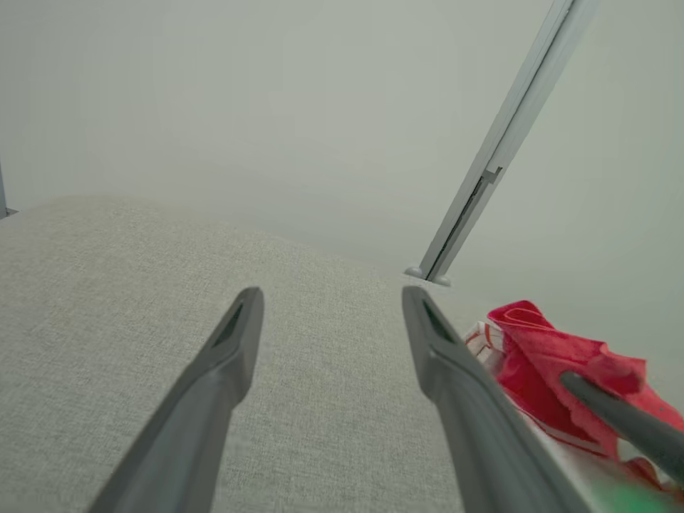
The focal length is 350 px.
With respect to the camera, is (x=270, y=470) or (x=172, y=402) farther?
(x=270, y=470)

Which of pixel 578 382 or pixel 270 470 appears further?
pixel 578 382

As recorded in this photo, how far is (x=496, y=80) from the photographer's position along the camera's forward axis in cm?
63.8

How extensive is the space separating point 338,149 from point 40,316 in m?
0.570

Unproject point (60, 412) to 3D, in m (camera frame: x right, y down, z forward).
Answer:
(-0.145, 0.081, 0.171)

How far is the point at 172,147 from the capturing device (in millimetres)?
698

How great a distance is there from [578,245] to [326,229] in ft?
1.831

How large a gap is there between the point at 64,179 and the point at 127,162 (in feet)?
0.515

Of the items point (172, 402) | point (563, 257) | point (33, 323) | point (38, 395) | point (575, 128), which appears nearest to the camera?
point (172, 402)

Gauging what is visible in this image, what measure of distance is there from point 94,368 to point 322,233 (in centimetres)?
59.3

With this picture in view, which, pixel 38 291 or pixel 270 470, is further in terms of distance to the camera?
pixel 38 291

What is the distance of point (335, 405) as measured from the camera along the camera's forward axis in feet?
0.742

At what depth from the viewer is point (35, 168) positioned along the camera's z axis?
723mm

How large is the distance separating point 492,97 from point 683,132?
15.42 inches

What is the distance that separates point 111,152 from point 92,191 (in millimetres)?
105

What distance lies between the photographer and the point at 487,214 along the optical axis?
0.742 metres

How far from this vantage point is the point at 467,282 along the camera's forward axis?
0.808 metres

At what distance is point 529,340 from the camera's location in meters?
0.246

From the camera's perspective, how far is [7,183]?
2.426 feet

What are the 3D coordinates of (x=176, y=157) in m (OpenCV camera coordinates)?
(-0.333, -0.199, 0.708)

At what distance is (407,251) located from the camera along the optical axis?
783 millimetres

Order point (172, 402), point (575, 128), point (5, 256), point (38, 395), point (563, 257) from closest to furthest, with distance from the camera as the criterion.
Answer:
point (172, 402), point (38, 395), point (5, 256), point (575, 128), point (563, 257)

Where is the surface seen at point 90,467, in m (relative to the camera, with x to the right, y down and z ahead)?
(-0.119, 0.099, 0.154)
